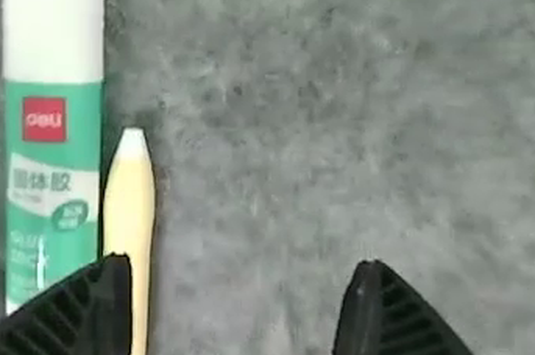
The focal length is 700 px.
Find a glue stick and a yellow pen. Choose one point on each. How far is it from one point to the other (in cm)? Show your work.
Glue stick: at (50, 133), depth ~ 14.3 cm
Yellow pen: at (124, 209), depth ~ 15.2 cm
Offset across the image ~ 2.1 cm
Depth offset = 15.2 - 14.3 = 0.9 cm
Total distance = sqrt(offset across the image**2 + depth offset**2) = sqrt(2.1**2 + 0.9**2) = 2.3 cm
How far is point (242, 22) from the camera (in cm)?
15.2
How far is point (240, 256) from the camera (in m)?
0.161
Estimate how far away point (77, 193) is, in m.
0.146
